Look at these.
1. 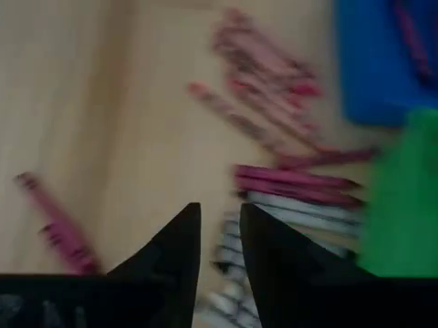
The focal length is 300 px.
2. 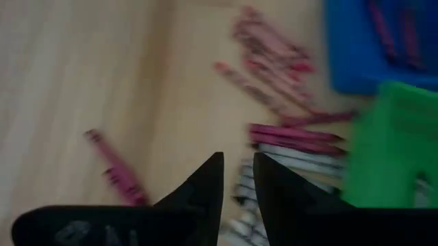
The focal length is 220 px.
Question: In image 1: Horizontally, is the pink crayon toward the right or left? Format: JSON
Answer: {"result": "left"}

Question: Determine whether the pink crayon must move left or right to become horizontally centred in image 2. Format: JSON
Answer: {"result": "right"}

